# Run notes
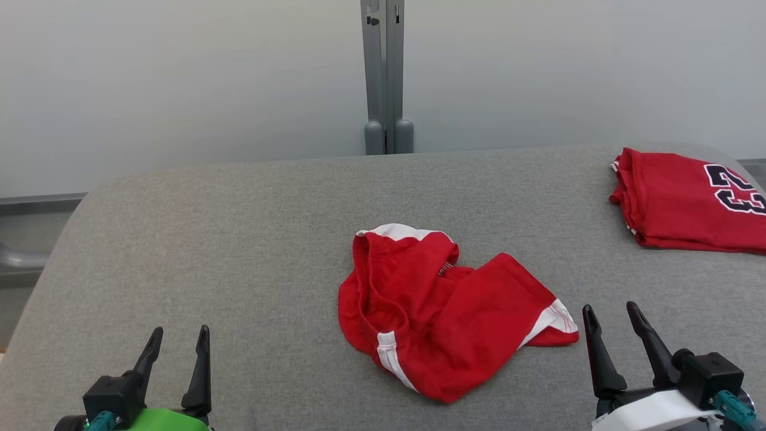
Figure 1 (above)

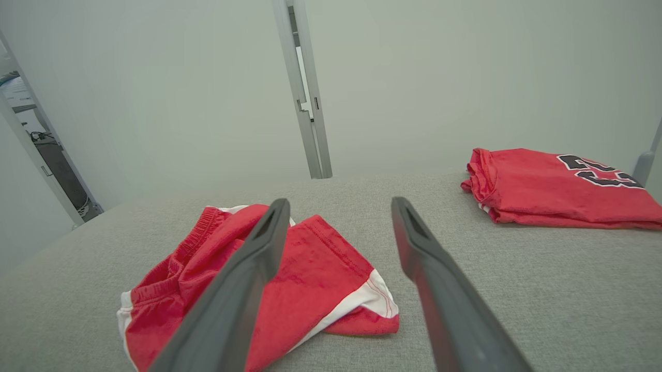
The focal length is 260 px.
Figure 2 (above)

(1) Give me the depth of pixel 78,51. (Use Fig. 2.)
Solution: around 790 mm
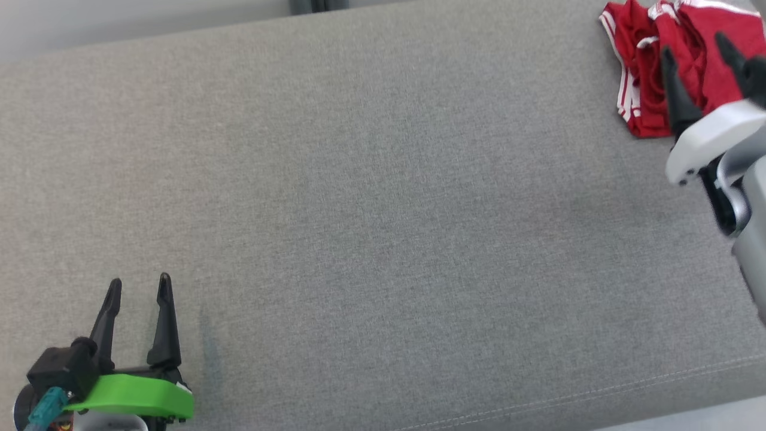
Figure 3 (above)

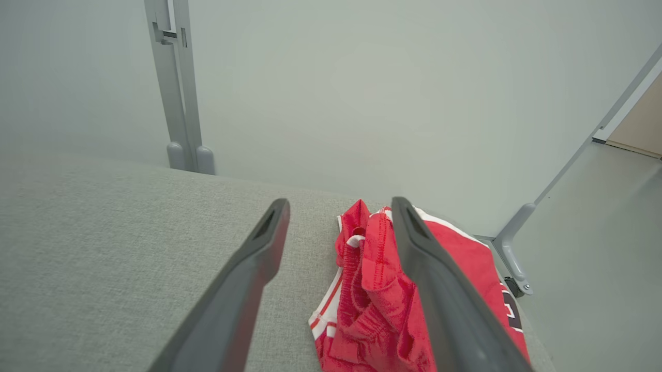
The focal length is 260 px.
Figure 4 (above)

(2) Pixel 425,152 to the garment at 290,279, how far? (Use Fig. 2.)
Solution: around 660 mm
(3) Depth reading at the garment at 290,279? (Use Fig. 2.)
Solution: around 250 mm
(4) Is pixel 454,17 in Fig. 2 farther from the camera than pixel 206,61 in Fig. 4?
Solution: yes
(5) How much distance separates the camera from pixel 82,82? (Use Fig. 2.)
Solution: around 836 mm
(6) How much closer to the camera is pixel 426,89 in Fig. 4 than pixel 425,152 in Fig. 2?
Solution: 215 mm
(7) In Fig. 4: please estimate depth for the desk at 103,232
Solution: around 252 mm
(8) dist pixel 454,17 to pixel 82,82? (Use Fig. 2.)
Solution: around 1187 mm
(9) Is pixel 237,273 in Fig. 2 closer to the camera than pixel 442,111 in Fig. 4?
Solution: yes
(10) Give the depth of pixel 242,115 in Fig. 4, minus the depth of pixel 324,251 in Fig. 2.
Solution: 335 mm
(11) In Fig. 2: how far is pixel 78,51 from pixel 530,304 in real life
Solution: around 1282 mm
